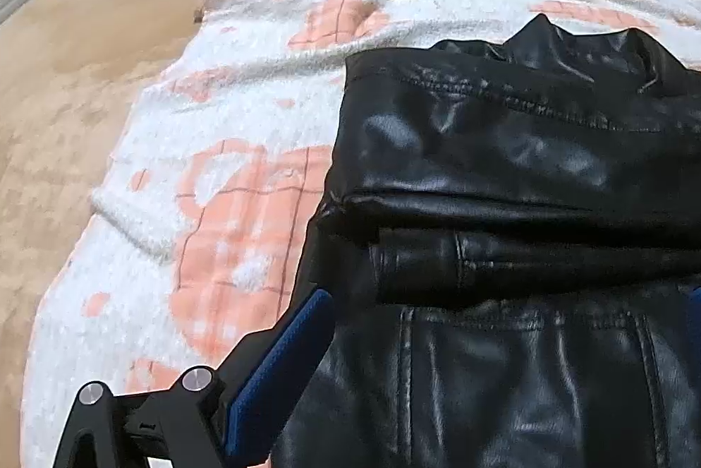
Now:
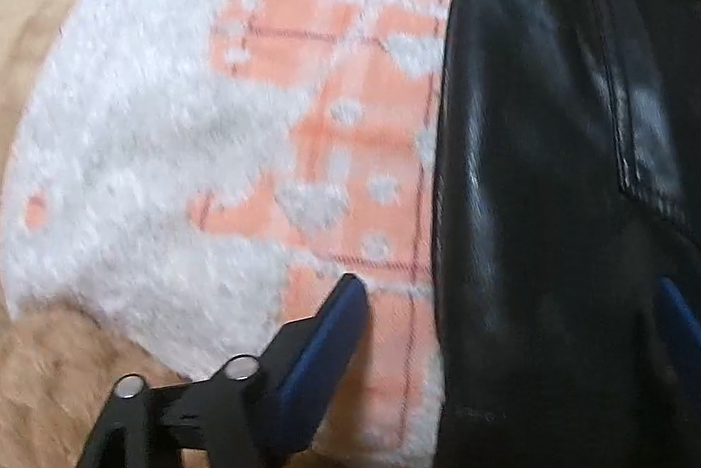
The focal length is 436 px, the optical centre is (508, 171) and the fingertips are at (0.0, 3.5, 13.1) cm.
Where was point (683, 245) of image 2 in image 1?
out of view
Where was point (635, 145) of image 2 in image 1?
out of view
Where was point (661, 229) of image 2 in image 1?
out of view
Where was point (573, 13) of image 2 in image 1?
[370, 386]
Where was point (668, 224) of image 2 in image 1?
out of view
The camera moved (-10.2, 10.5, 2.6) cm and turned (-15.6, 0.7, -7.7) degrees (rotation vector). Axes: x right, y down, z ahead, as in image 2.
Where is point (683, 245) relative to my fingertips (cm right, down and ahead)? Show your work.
In image 1: out of view, so can't triangulate
Depth ≈ 14.1 cm
Right of the camera ≈ 6.1 cm
Down from the camera ≈ 2.6 cm
From the fingertips = (right, down, depth) - fingertips = (6.1, 2.6, 14.1) - (0.0, 3.5, 13.1) = (6.1, -0.9, 1.0) cm
Between the fingers? no
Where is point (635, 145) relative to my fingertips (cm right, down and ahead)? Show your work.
In image 1: out of view, so can't triangulate
Depth ≈ 15.1 cm
Right of the camera = (x - centre x) * depth / focal length = (635 - 508) * 15.1 / 436 = 4.4 cm
Down from the camera = (y - centre y) * depth / focal length = (145 - 171) * 15.1 / 436 = -0.9 cm
From the fingertips = (right, down, depth) - fingertips = (4.4, -0.9, 15.1) - (0.0, 3.5, 13.1) = (4.4, -4.4, 2.0) cm
Between the fingers? no
